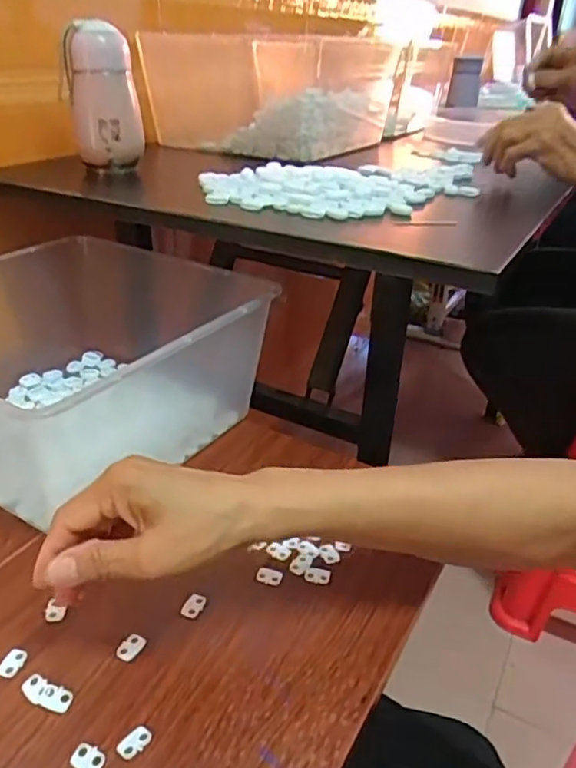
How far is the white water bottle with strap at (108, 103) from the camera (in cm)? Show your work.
Endpoints: (91, 18), (115, 169)
True size ~ 17.0 cm
Apparent size = sqrt((115 - 91)**2 + (169 - 18)**2) = 153 px
Focal length ~ 610 px
Depth = focal length * true size / apparent size = 610 * 17.0 / 153 = 67.8 cm
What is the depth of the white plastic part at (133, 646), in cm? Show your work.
Endpoints: (141, 636), (120, 660)
True size ~ 2.1 cm
Apparent size = sqrt((141 - 120)**2 + (660 - 636)**2) = 32 px
Depth = focal length * true size / apparent size = 610 * 2.1 / 32 = 40.0 cm
